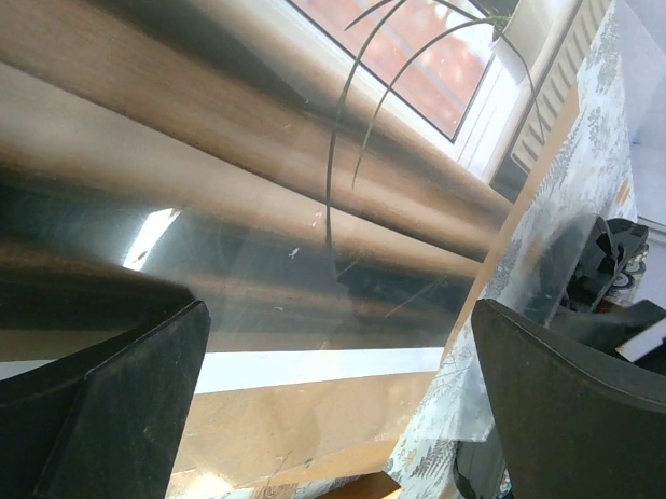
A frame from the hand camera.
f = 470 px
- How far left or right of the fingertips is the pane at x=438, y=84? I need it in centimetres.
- Right: 4.1 centimetres
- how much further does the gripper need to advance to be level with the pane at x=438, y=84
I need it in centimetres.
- Around 9.8 centimetres
